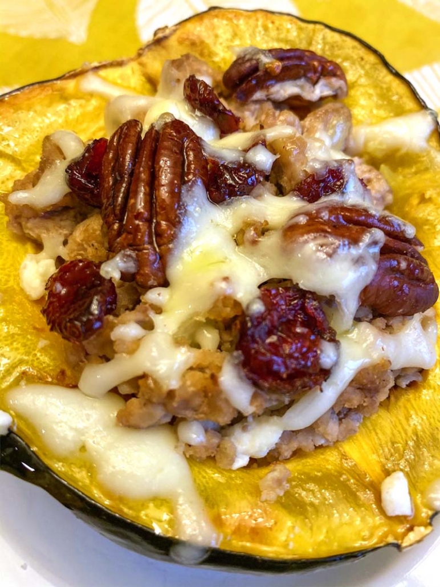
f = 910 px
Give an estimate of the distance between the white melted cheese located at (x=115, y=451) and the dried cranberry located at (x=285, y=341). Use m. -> 0.035 m.
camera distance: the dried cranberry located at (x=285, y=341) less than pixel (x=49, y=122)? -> Yes.
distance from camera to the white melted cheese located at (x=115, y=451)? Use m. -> 0.160 m.
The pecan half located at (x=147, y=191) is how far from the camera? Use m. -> 0.165 m.
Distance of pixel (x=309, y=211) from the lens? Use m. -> 0.168 m.
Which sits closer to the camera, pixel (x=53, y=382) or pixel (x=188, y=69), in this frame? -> Pixel (x=53, y=382).
